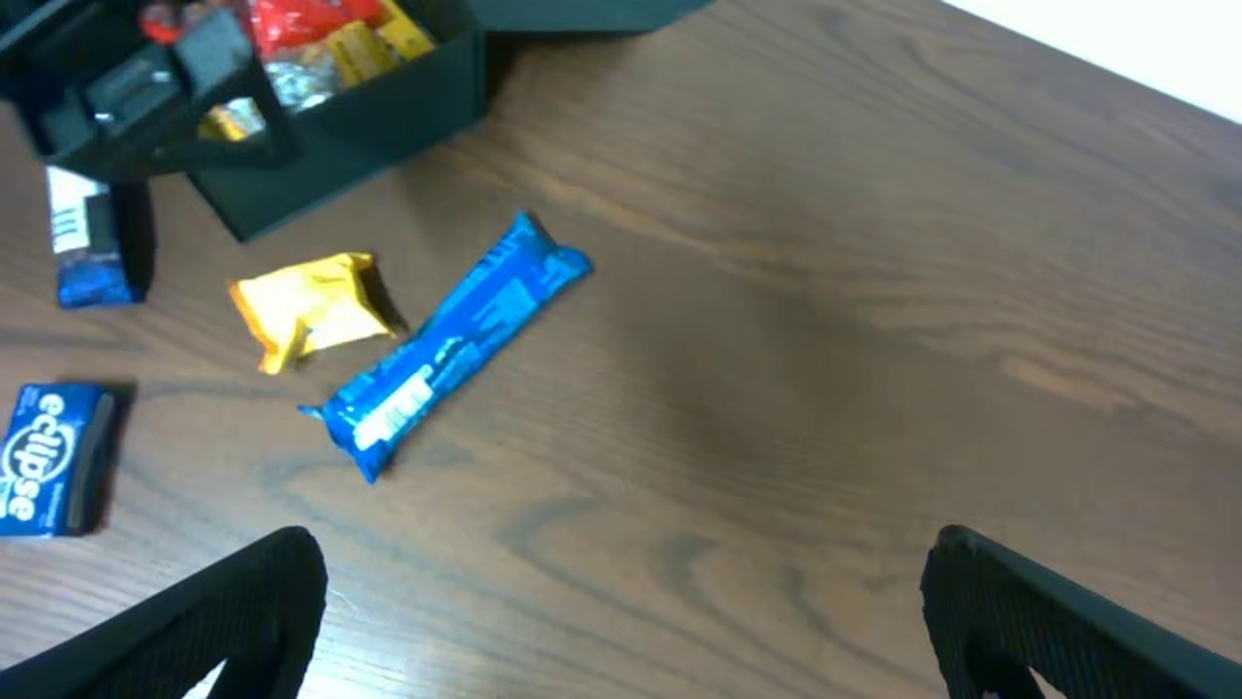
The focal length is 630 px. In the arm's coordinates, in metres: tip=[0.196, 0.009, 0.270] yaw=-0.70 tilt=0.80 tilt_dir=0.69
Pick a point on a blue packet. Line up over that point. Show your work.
Blue packet: pixel (377, 408)
Spot straight below the gripper: (526, 580)
Offset right in the image: about -0.085 m
Offset up in the image: about 0.084 m
Image right, in the arm's axes = (cos(yaw), sin(yaw)) = (cos(-0.70), sin(-0.70)) = (0.765, -0.644)
Image up, in the arm's axes = (-sin(yaw), cos(yaw)) = (0.644, 0.765)
Move = offset right * image right + offset up * image up = -0.085 * (0.765, -0.644) + 0.084 * (0.644, 0.765) = (-0.011, 0.119) m
New position = tip + move = (0.196, 0.009) + (-0.011, 0.119) = (0.185, 0.128) m
Length of the move = sqrt((-0.011)^2 + 0.119^2) = 0.120 m
Lined up to begin with (within 0.02 m)? 0.120 >= 0.02, so no
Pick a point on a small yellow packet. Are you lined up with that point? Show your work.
Small yellow packet: pixel (303, 307)
Spot straight below the gripper: (526, 580)
Offset right in the image: about -0.135 m
Offset up in the image: about 0.144 m
Image right, in the arm's axes = (cos(yaw), sin(yaw)) = (cos(-0.70), sin(-0.70)) = (0.765, -0.644)
Image up, in the arm's axes = (-sin(yaw), cos(yaw)) = (0.644, 0.765)
Move = offset right * image right + offset up * image up = -0.135 * (0.765, -0.644) + 0.144 * (0.644, 0.765) = (-0.011, 0.197) m
New position = tip + move = (0.196, 0.009) + (-0.011, 0.197) = (0.185, 0.206) m
Length of the move = sqrt((-0.011)^2 + 0.197^2) = 0.197 m
Lined up (within 0.02 m)? 0.197 >= 0.02, so no
